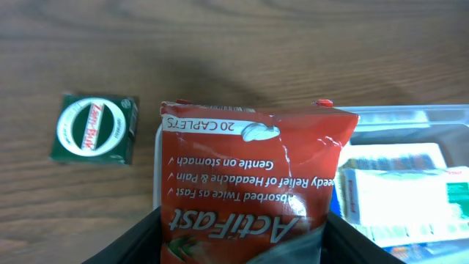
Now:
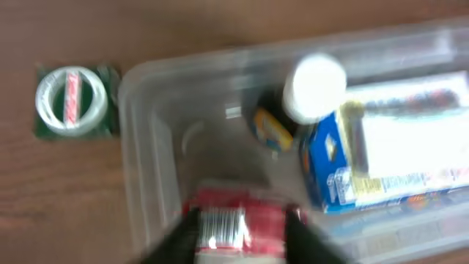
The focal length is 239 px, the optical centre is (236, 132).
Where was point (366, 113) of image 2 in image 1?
[357, 167]
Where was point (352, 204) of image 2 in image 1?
hidden
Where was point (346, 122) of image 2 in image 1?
[342, 176]
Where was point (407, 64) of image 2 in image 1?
[391, 128]
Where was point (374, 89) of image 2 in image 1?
[364, 146]
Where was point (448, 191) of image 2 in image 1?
[429, 245]
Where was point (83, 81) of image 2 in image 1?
[106, 112]
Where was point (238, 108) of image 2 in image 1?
hidden
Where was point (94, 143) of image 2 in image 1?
[104, 170]
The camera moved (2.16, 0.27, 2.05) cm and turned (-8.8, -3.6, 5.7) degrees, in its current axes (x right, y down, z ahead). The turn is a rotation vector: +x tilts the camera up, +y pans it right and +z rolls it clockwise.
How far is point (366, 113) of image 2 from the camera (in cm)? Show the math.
Match in image 1: (357, 167)
Lens distortion: small
With the camera's turn undone = (357, 167) rotated by (8.8, 3.6, -5.7) degrees = (377, 117)
Disparity in x = 377 - 366 = 11 px
Pixels from centre = 377 - 236 = 141 px
Depth = (focal length * move right - pixels from centre * move ahead) / disparity = (239 * 2.16 - 141 * 2.05) / 11 = (516.24 - 289.05) / 11 = 227.19 / 11 = 20.7 cm
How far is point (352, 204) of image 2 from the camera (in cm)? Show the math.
Match in image 1: hidden, so can't triangulate
Depth ≈ 19.8 cm
